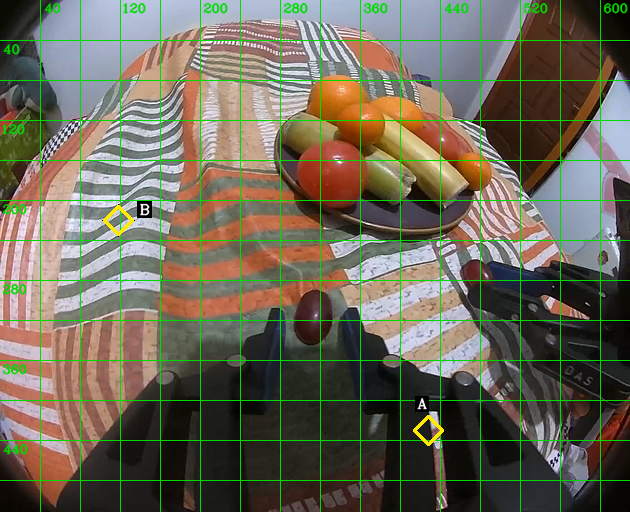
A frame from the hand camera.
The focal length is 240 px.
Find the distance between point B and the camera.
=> 13.9cm
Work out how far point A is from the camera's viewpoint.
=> 4.6cm
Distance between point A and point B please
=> 21.5cm
